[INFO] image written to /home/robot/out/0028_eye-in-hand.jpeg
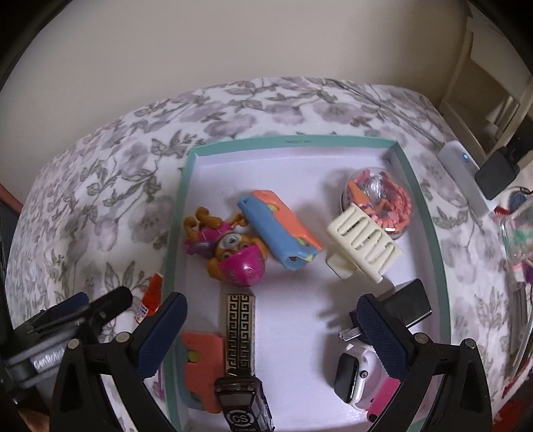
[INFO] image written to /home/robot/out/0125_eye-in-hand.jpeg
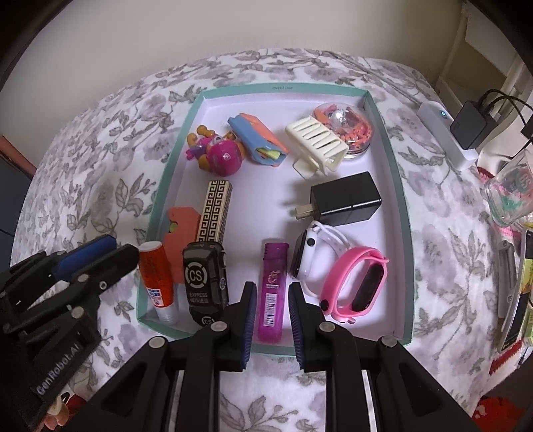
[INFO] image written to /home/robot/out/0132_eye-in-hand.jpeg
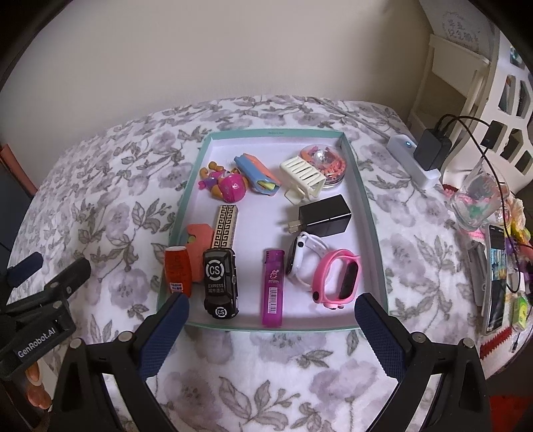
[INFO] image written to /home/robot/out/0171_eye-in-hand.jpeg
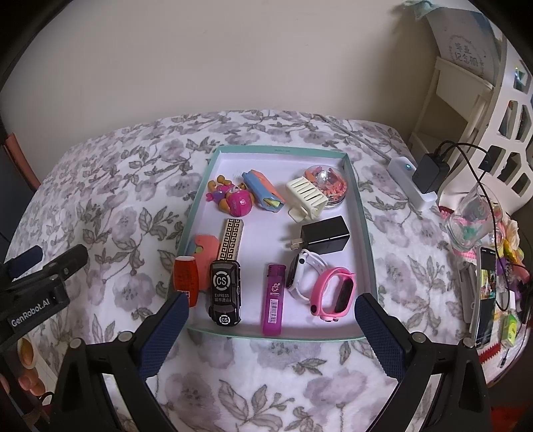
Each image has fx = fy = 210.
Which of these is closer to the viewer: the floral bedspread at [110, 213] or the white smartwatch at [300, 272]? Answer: The white smartwatch is nearer the lens.
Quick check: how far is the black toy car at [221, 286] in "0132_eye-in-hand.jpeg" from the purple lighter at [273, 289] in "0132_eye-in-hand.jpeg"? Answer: Just about 5.3 centimeters.
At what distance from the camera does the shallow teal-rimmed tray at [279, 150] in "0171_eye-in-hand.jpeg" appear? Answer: It's roughly 34.0 centimeters from the lens.
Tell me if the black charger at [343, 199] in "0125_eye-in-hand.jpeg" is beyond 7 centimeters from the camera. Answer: yes
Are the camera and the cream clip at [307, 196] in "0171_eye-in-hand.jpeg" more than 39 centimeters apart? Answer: no
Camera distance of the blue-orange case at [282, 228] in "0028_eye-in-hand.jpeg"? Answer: About 14.7 centimeters from the camera.
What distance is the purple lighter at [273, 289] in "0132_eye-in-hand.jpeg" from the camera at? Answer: Estimated at 20.1 centimeters.
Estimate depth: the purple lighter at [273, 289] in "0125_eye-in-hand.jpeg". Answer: Looks like 15.8 centimeters.
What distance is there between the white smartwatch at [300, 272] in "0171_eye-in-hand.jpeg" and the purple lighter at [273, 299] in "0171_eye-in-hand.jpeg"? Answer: Estimated: 4.2 centimeters.
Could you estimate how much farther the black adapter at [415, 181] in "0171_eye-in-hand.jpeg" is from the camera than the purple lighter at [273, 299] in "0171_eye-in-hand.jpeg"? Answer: I'd say 7.7 centimeters.
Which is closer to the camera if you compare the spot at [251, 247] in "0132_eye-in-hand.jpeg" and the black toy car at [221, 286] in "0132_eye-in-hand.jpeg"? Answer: The black toy car at [221, 286] in "0132_eye-in-hand.jpeg" is nearer.
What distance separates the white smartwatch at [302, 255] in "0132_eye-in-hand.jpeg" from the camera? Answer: Roughly 19.5 centimeters.
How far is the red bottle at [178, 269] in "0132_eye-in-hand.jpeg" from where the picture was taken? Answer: The red bottle at [178, 269] in "0132_eye-in-hand.jpeg" sits about 18.2 centimeters away.
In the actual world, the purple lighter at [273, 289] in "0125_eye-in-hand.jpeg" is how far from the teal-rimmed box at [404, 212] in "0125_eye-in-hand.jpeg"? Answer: Estimated: 13.2 centimeters.
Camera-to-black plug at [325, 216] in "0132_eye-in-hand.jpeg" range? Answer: Its depth is about 20.6 centimeters.
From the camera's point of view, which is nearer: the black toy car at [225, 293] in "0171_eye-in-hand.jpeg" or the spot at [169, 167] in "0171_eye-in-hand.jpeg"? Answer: That would be the black toy car at [225, 293] in "0171_eye-in-hand.jpeg".
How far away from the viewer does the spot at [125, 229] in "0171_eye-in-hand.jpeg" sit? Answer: The camera is 28.3 centimeters from the spot at [125, 229] in "0171_eye-in-hand.jpeg".
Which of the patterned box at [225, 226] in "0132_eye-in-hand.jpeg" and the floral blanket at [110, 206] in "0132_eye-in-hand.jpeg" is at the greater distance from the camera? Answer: The more distant is the floral blanket.
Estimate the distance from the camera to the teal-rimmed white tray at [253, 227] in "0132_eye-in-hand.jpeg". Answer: About 25.0 centimeters.
